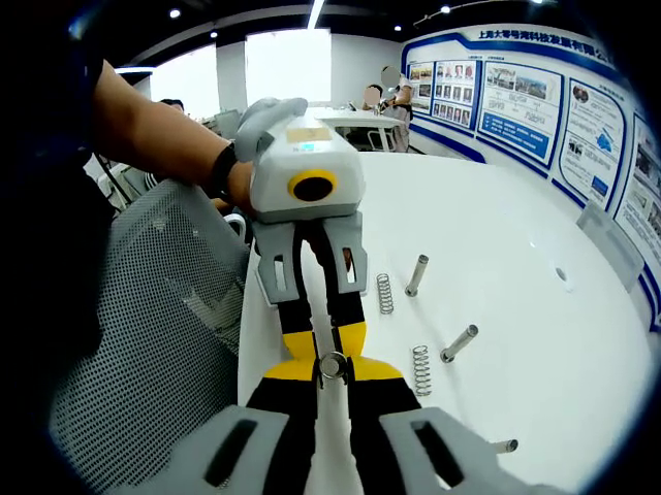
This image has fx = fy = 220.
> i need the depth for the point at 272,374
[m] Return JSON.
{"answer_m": 0.079}
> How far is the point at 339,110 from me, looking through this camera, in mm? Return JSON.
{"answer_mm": 2587}
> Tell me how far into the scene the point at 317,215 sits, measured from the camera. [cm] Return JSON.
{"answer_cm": 15.5}
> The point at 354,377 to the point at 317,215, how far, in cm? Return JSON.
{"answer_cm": 11.0}
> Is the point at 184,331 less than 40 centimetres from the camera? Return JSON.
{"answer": true}
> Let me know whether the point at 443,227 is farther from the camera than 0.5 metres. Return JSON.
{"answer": false}
